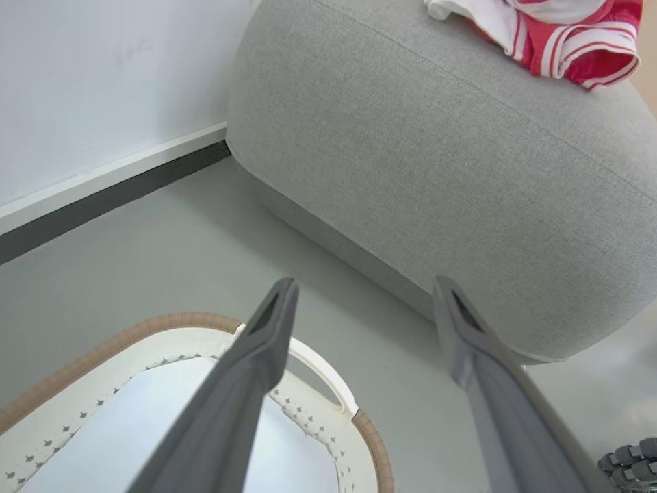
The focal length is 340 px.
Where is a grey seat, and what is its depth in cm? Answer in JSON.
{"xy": [449, 165], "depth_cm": 33.5}
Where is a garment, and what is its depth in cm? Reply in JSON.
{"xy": [567, 38], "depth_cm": 30.9}
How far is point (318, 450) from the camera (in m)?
0.288
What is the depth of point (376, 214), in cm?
39.9
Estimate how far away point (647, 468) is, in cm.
38.2
